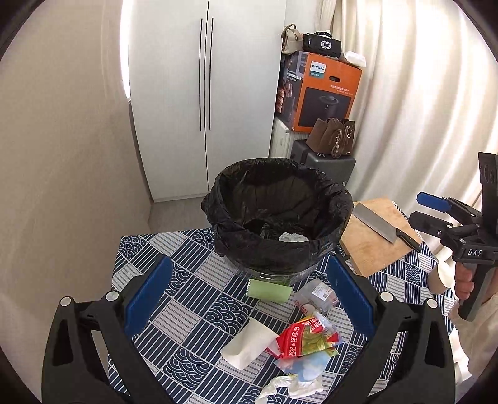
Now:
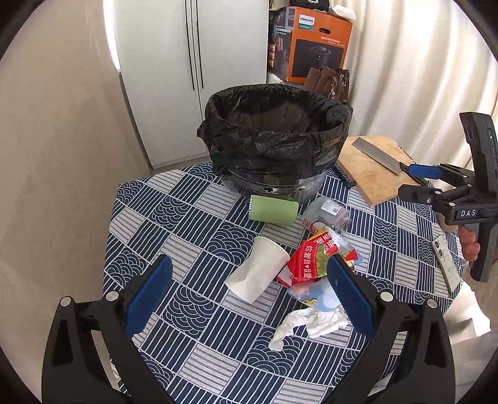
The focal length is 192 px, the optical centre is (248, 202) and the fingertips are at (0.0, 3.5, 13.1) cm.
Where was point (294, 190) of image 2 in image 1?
[289, 278]
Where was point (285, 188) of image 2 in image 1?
[281, 277]
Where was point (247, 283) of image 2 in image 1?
[241, 356]
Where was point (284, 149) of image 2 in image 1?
[284, 255]
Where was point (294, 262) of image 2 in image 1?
[282, 339]
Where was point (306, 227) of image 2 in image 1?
[297, 305]
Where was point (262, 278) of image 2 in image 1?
[254, 352]
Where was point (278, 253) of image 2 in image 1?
[269, 335]
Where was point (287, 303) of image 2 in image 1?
[272, 370]
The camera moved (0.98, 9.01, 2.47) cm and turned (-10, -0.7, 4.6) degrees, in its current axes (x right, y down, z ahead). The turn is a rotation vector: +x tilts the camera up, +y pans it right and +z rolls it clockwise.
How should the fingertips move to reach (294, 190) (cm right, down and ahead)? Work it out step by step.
Match in image 1: (289, 278)
Lens distortion: too large to triangulate
Depth ≈ 31.0 cm
Right of the camera ≈ 7.6 cm
Down from the camera ≈ -2.0 cm
Offset = (right, down, depth) − fingertips = (7.6, -2.0, 31.0) − (0.0, 3.5, 13.1) = (7.6, -5.5, 17.9) cm
Between the fingers? no
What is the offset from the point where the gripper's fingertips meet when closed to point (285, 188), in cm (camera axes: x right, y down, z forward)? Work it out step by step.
Match in image 1: (281, 277)
Lens distortion: too large to triangulate
Depth ≈ 30.2 cm
Right of the camera ≈ 6.0 cm
Down from the camera ≈ -2.3 cm
Offset = (right, down, depth) − fingertips = (6.0, -2.3, 30.2) − (0.0, 3.5, 13.1) = (6.0, -5.8, 17.1) cm
Between the fingers? no
